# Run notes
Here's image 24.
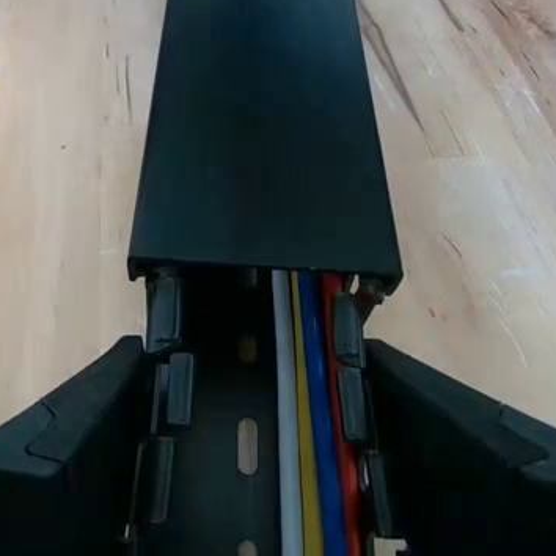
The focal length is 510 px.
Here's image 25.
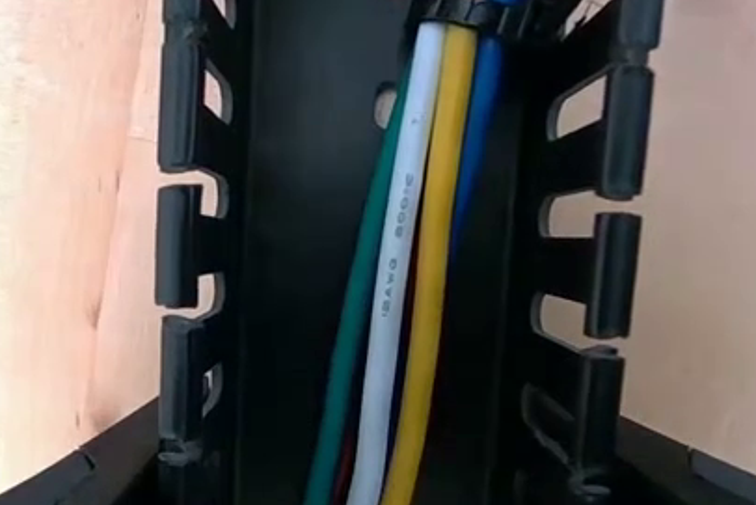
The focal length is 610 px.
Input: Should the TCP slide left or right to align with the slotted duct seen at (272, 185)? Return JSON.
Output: {"estimate": "left"}
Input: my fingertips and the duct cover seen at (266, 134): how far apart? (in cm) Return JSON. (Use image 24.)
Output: {"estimate_cm": 4.9}
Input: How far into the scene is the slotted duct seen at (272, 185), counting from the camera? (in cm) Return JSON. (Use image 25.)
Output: {"estimate_cm": 9.7}
